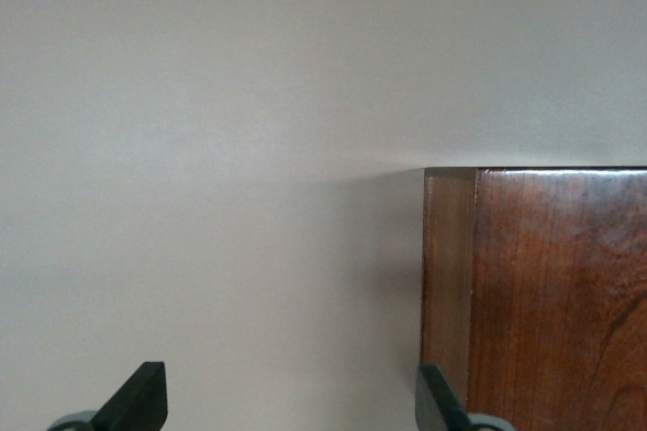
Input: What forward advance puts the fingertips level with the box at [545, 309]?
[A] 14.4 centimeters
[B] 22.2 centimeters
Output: [B]
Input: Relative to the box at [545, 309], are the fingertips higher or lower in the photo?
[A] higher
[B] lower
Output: [B]
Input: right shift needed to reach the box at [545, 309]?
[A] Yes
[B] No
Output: [A]
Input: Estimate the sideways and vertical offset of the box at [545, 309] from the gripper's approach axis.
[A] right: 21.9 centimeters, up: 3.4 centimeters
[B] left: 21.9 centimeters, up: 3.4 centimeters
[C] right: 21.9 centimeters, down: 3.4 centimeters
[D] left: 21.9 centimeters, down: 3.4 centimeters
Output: [C]
